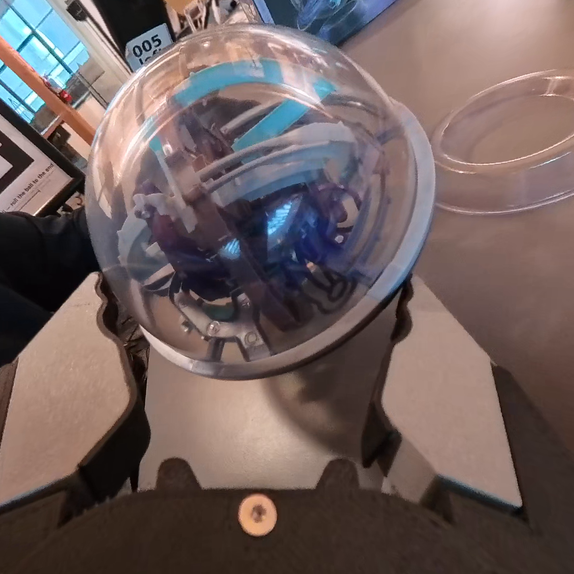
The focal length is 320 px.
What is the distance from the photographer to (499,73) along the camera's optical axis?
0.268m

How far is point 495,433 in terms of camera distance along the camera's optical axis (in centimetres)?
7.1

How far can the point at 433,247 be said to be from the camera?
204 millimetres

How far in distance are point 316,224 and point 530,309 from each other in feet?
0.384

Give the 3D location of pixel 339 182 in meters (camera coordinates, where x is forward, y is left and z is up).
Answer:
(0.112, -0.017, 0.035)

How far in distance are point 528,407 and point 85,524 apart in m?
0.091

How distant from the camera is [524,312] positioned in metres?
0.160

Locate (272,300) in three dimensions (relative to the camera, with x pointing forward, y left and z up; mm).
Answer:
(111, 6, -5)

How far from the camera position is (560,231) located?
17.5cm

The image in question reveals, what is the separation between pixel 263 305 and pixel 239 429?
117 mm

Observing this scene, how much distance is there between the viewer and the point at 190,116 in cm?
11.1

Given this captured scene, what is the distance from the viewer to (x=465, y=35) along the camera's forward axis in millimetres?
322

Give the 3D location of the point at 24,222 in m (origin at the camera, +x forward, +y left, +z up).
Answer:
(0.358, 0.321, 0.079)

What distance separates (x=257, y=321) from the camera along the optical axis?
11.2 cm

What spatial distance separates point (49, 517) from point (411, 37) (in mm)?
485

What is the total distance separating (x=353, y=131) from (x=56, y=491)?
0.415ft

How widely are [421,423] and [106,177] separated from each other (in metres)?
0.129

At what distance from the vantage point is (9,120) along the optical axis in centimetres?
58.6
